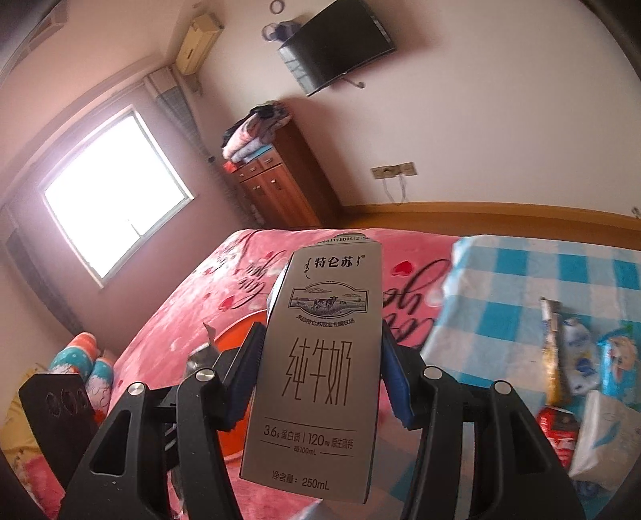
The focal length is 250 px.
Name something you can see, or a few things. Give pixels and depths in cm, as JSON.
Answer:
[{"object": "checked table", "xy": [501, 320], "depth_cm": 25.4}, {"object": "grey milk carton", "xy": [317, 371], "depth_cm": 10.1}]

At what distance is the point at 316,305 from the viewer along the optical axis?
12.3cm

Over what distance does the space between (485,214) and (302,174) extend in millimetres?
1364

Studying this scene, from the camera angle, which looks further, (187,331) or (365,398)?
(187,331)

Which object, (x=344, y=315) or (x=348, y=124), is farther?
(x=348, y=124)

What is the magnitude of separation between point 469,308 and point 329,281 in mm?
264

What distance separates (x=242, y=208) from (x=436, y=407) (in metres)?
2.836

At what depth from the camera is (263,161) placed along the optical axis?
186.8 cm

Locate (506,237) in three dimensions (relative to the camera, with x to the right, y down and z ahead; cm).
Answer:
(31.5, -4.7, 33.5)

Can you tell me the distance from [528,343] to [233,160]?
2308 mm

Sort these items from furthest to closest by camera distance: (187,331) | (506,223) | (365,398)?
(506,223) > (187,331) > (365,398)

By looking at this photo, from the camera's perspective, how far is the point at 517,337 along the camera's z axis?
0.225m

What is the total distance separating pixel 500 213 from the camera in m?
1.172

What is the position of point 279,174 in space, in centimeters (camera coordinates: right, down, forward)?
(-34.3, -72.3, 185.8)

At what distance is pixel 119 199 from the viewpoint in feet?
6.126

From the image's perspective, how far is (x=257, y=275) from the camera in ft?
3.100

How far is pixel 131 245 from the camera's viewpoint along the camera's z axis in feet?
6.620

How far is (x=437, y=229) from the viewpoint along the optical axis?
140.8cm
